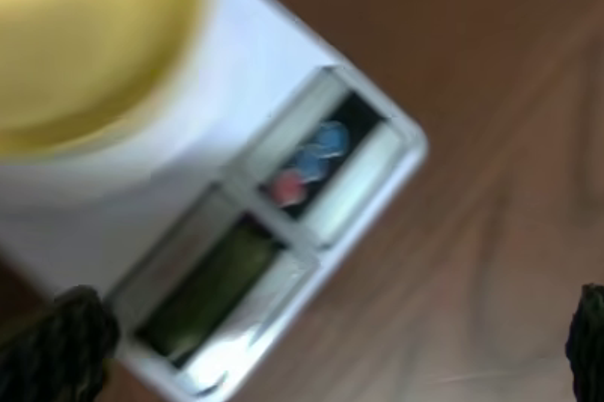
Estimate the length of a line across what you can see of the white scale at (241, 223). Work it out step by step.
Physical size ≈ 15.4 cm
Edges: (49, 295), (291, 16)
Apparent size = √((291 - 49)² + (295 - 16)²) = 369 px
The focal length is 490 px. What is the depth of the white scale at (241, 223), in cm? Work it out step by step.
Depth = focal length × physical size / apparent size = 490 × 15.4 / 369 = 20.4 cm
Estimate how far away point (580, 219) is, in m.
0.25
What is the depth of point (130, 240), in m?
0.19
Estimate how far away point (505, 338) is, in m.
0.23
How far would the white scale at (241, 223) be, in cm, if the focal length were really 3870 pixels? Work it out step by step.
Depth = focal length × physical size / apparent size = 3870 × 15.4 / 369 = 161.5 cm
